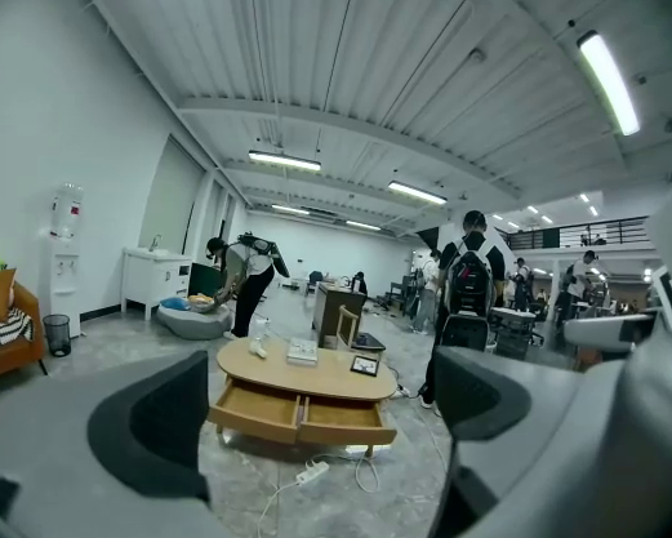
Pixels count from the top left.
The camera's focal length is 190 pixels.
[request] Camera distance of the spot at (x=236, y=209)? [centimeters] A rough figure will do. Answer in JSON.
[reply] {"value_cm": 443}
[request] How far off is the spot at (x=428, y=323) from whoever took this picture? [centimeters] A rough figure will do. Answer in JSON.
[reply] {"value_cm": 393}
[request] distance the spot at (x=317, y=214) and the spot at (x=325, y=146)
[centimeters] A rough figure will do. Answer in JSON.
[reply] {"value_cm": 206}
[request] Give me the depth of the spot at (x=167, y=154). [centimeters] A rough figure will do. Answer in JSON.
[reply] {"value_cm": 214}
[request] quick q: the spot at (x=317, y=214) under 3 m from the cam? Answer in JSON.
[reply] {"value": false}
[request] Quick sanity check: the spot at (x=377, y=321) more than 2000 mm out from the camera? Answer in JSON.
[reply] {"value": true}
